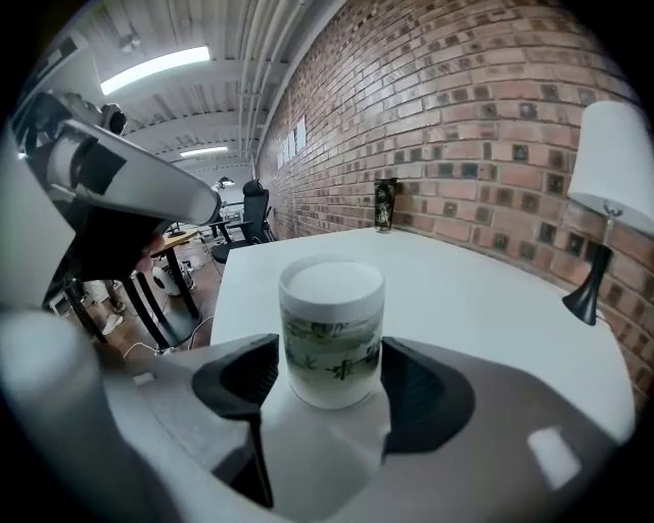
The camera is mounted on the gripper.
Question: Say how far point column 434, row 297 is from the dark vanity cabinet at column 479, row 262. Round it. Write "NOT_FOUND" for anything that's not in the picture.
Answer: NOT_FOUND

Question: At which pixel can you see a white cup, and how far away, in inches? Write "NOT_FOUND" for anything that's not in the picture.
Answer: column 332, row 332, 3 inches

Question: how much deeper in the frame is point column 274, row 163 than point column 329, row 355
Round it.
Answer: Something like 86 inches.

